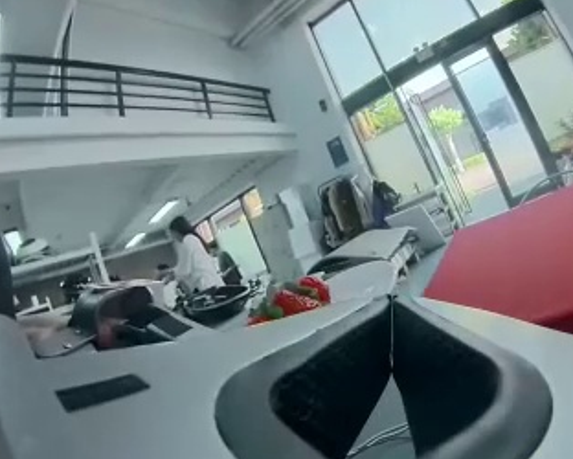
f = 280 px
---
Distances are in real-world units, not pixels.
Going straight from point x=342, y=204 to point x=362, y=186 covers 0.41 meters.
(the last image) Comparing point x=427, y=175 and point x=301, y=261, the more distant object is point x=301, y=261.
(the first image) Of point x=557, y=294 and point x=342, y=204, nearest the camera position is point x=557, y=294.
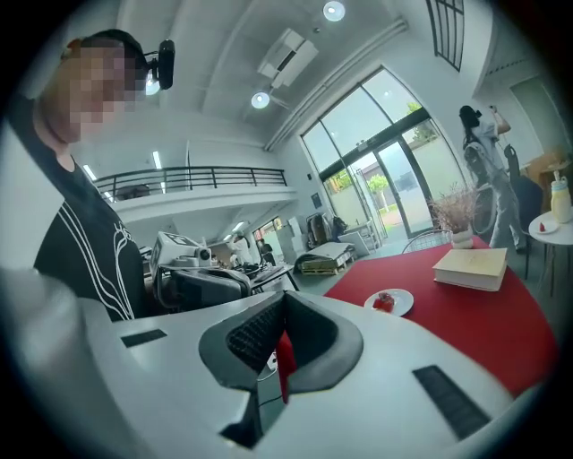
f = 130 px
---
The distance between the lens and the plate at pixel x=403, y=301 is 0.30 meters.
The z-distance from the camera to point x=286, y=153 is 4.70 meters.
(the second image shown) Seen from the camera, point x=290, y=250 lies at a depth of 4.96 meters.
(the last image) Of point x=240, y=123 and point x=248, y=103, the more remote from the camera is point x=240, y=123.
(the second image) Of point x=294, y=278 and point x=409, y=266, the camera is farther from point x=294, y=278.
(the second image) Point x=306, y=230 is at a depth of 4.51 meters.
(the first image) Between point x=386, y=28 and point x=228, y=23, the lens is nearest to point x=386, y=28.
